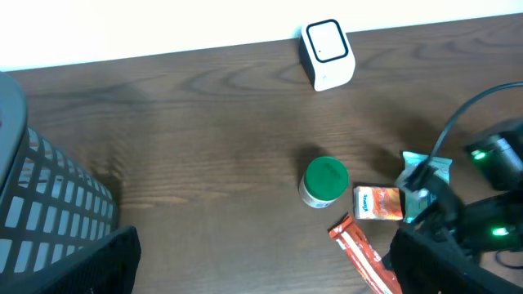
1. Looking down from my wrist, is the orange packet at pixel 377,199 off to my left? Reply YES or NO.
NO
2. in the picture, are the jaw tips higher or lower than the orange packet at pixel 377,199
Lower.
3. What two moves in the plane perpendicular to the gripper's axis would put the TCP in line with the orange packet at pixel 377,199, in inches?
Right: 7.5 in, down: 8.0 in.
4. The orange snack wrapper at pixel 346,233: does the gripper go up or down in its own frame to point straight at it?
Down.
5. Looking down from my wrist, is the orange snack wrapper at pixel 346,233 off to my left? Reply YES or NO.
NO
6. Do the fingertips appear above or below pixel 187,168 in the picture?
Below.
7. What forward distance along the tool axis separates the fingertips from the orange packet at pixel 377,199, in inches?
Roughly 11.5 in.
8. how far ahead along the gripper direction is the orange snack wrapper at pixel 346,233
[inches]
Approx. 10.6 in.
